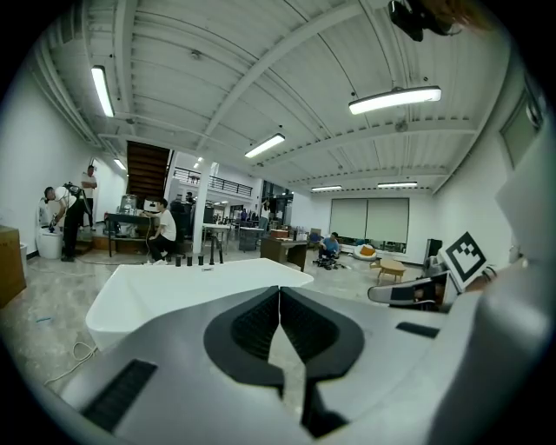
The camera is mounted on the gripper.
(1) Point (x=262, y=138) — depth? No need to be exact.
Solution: 2.8 meters
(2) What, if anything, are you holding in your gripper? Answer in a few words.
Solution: Nothing
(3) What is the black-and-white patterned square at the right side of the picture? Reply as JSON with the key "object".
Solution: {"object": "fiducial marker"}
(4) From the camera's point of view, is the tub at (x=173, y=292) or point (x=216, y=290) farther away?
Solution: Point (x=216, y=290)
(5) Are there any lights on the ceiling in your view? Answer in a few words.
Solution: Yes, several are lit.
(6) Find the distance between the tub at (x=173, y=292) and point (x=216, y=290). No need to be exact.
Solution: 0.3 meters
